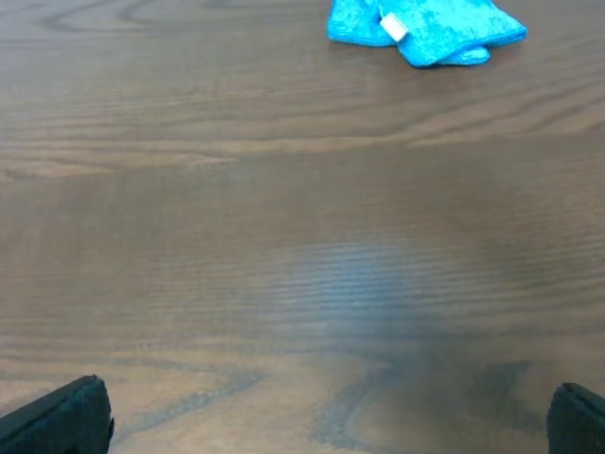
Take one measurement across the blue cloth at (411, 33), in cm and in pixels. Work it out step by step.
Real size ~ 18.3 cm
Edges: (327, 33), (526, 33)
Apparent size = 526 - 327 = 199 px
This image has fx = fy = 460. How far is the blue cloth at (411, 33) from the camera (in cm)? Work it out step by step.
Distance = focal length * real size / apparent size = 460 * 18.3 / 199 = 42.3 cm
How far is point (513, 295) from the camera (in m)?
0.291
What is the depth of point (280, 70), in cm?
43.4
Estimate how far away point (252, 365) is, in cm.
28.3
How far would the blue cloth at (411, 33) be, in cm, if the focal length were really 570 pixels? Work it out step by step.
Distance = focal length * real size / apparent size = 570 * 18.3 / 199 = 52.4 cm
